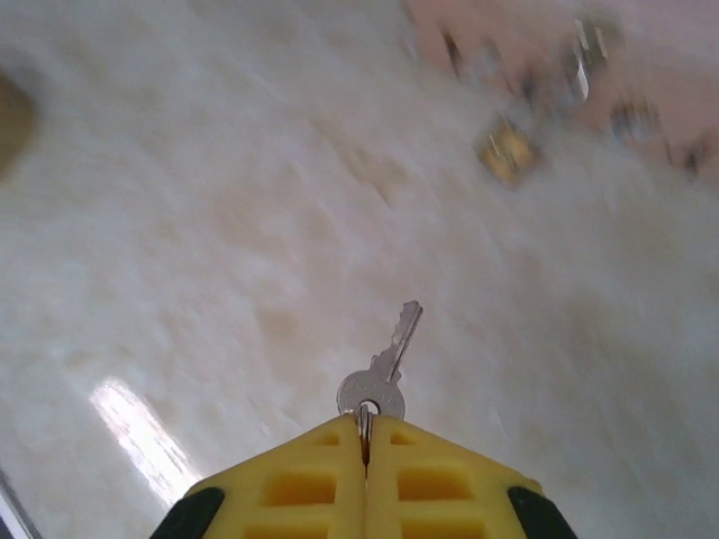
### Camera distance of the tiny brass-gold padlock at (506, 152) (cm)? Round it. Digits only.
26

### How far is the pale pink rectangular tin box at (640, 45) to the tiny brass-gold padlock at (506, 152) (cm)? Round it. Digits only.
8

### Camera-to-pale pink rectangular tin box at (640, 45) range (cm)? Round it. Digits only.
21

### Is the small silver key at (381, 365) in excess of 20 cm from the lens? Write 1 for yes and 0 for no.
0

### Roughly how far is the spot at pixel (609, 366) from the small silver key at (381, 365) in the actual scene (cm)? Round it. Digits only.
19

### Tell me if the spot at pixel (609, 366) is farther away than the spot at pixel (354, 192). Write 1 for yes and 0 for no.
0

### What's the camera's distance to the spot at pixel (635, 156) (cm)? Round it. Digits only.
28

### If I'm looking through this camera, how far away is the spot at pixel (114, 80) (cm)? Round it. Digits only.
32

